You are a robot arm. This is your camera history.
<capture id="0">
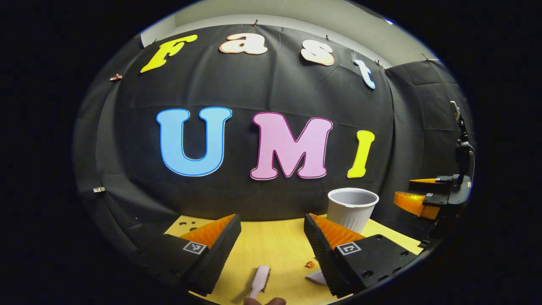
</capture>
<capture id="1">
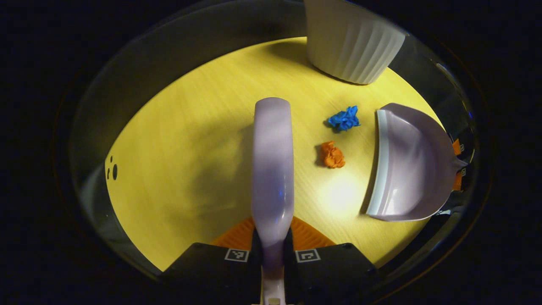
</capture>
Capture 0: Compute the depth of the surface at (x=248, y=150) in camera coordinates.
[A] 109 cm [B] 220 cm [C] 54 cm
C
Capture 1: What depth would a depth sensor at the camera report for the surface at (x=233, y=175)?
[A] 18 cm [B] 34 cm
A
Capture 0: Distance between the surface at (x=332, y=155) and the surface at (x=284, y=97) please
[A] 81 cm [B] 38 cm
B
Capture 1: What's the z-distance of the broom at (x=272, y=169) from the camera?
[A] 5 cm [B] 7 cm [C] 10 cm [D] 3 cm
C
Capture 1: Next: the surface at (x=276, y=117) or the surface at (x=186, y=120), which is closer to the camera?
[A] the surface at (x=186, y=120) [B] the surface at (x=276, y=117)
B
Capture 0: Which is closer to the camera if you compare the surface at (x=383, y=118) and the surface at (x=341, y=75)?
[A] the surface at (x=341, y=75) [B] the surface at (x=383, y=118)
A
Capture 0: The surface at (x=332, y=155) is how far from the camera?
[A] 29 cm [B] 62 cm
B
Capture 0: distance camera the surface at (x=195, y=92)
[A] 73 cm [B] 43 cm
B
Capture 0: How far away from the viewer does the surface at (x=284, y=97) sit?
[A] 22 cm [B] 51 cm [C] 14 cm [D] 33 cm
B
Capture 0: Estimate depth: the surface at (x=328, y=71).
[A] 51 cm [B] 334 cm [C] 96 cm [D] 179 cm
A
